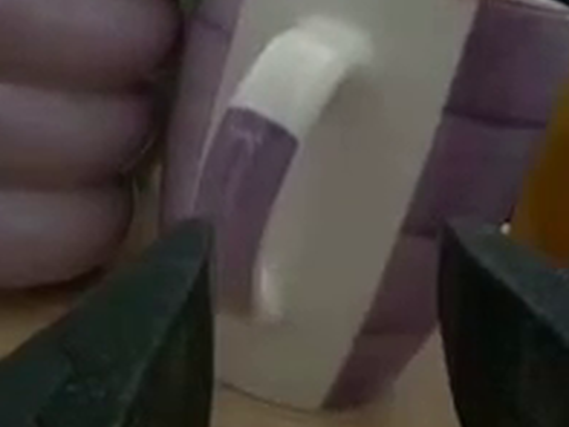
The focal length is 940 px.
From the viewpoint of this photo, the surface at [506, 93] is one hundred eighty-eight millimetres away.
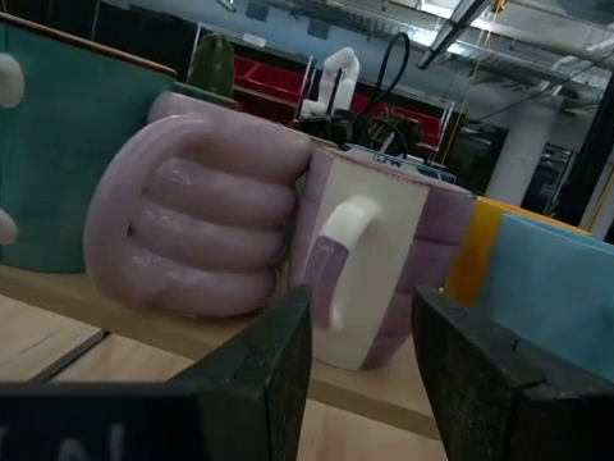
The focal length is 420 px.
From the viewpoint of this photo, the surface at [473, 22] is three thousand eight hundred thirty-five millimetres away.
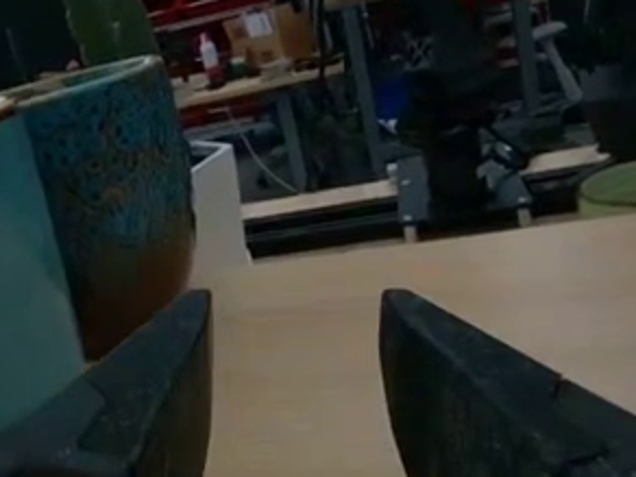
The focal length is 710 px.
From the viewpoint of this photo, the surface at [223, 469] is two hundred twelve millimetres away.
